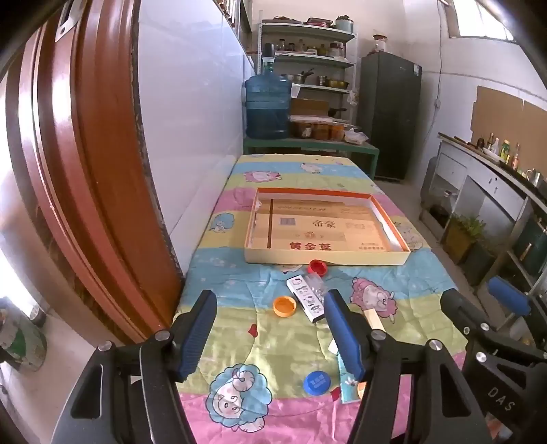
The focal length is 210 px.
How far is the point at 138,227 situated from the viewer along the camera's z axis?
0.205 metres

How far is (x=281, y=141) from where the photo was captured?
107.5 centimetres

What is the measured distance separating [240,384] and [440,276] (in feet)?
1.317

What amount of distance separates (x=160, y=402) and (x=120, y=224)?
0.623ft

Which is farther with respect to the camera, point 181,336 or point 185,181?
point 185,181

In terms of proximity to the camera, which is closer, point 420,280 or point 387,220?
point 420,280

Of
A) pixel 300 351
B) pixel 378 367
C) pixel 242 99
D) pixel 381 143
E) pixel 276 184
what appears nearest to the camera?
pixel 378 367

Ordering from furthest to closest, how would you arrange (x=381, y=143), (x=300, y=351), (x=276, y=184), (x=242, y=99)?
(x=381, y=143), (x=242, y=99), (x=276, y=184), (x=300, y=351)

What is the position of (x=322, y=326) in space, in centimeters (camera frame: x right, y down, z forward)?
(6.9, 11.7, 25.6)

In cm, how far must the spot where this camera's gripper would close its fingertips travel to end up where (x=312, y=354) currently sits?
15.1

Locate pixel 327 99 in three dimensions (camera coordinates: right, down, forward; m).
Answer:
(0.646, -1.579, 1.932)

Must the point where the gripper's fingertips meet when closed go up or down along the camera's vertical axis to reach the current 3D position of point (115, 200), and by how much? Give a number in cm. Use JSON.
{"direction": "up", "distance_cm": 7.2}

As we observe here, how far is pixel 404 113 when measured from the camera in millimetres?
1583

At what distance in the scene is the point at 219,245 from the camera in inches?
14.89

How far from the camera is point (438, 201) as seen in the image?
126.4cm

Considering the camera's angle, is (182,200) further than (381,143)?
No

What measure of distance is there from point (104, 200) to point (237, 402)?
244 mm

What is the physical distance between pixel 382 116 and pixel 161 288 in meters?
2.291

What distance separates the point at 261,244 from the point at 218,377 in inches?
9.50

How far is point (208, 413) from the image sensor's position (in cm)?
16.0

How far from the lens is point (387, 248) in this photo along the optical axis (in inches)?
14.82

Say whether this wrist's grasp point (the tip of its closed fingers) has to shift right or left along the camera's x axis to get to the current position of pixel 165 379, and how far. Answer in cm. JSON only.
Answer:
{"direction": "left", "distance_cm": 3.3}

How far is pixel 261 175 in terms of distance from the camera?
2.154 ft

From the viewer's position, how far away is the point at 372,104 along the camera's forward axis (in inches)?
62.64

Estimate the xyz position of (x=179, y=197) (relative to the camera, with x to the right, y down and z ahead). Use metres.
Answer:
(-0.146, -0.067, 0.311)

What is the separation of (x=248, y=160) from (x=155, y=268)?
0.667 m

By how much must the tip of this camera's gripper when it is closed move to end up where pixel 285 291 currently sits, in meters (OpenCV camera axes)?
(0.022, 0.043, 0.169)
